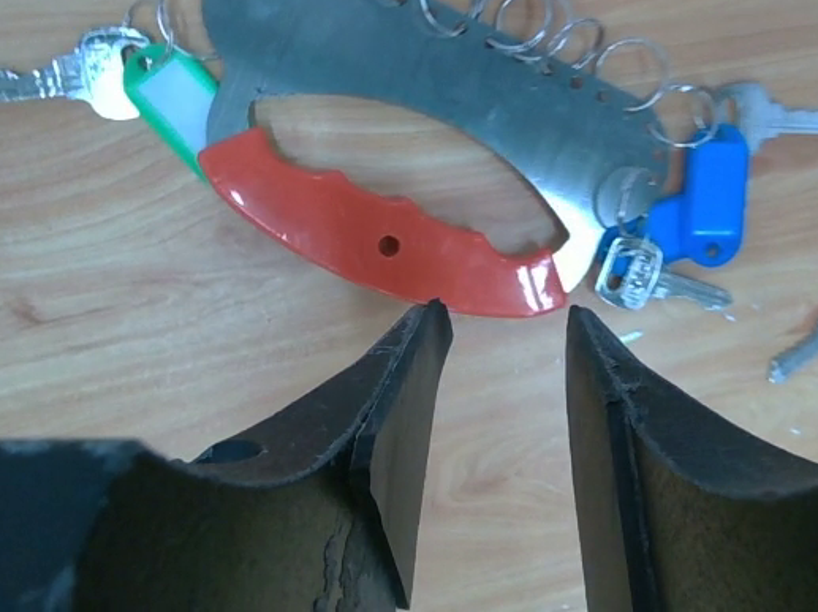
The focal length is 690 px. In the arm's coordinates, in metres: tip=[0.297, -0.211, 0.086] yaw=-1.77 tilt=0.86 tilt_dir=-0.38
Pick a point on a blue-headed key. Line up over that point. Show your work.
Blue-headed key: at (696, 220)
Spot straight below the gripper: (455, 284)
Gap right in the picture ≈ 0.080 m
Gap up in the picture ≈ 0.021 m
Picture right, in the arm's axes = (cos(yaw), sin(yaw)) = (cos(-1.77), sin(-1.77)) = (-0.198, -0.980)
Picture up, in the arm's axes = (-sin(yaw), cos(yaw)) = (0.980, -0.198)
Move = gap right * picture right + gap up * picture up = 0.080 * (-0.198, -0.980) + 0.021 * (0.980, -0.198) = (0.005, -0.083) m
Target = tip + move = (0.297, -0.211) + (0.005, -0.083) = (0.302, -0.294) m
Length of the move = sqrt(0.005^2 + (-0.083)^2) = 0.083 m
Lined up before the move (within 0.02 m)? 0.083 >= 0.02, so no
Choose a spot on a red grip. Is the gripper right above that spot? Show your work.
Red grip: at (366, 233)
Spot straight below the gripper: (455, 284)
Gap right in the picture ≈ -0.028 m
Gap up in the picture ≈ 0.017 m
Picture right, in the arm's axes = (cos(yaw), sin(yaw)) = (cos(-1.77), sin(-1.77)) = (-0.198, -0.980)
Picture up, in the arm's axes = (-sin(yaw), cos(yaw)) = (0.980, -0.198)
Move = gap right * picture right + gap up * picture up = -0.028 * (-0.198, -0.980) + 0.017 * (0.980, -0.198) = (0.022, 0.024) m
Target = tip + move = (0.297, -0.211) + (0.022, 0.024) = (0.319, -0.187) m
Length of the move = sqrt(0.022^2 + 0.024^2) = 0.033 m
Lined up (within 0.02 m)? 0.033 >= 0.02, so no
